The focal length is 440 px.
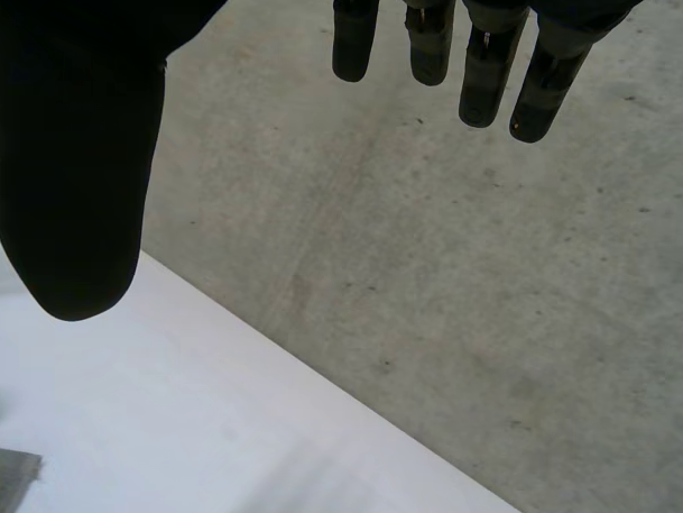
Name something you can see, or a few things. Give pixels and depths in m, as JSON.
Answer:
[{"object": "towel", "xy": [5, 482], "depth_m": 0.317}]

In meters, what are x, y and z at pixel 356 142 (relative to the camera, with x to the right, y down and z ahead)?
(0.023, -0.180, 0.696)

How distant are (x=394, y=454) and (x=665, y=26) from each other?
0.662 m

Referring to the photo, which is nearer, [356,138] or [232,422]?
[232,422]

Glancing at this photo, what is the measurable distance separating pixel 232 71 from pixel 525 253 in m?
0.565

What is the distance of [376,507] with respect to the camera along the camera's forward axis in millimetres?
492

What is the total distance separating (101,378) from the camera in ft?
1.521

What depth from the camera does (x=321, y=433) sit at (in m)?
0.571

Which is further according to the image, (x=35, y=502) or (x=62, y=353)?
(x=62, y=353)

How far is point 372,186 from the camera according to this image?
2.264ft

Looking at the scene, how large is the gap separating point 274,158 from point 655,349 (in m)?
0.620

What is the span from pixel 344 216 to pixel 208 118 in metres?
0.312

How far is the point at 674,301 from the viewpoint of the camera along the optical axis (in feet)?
1.862

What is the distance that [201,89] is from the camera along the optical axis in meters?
0.783

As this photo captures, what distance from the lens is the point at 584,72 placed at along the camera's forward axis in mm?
588

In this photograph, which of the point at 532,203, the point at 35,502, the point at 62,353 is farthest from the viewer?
the point at 532,203

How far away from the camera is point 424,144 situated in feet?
2.170

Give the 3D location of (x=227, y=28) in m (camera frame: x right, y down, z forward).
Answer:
(-0.199, -0.397, 0.761)
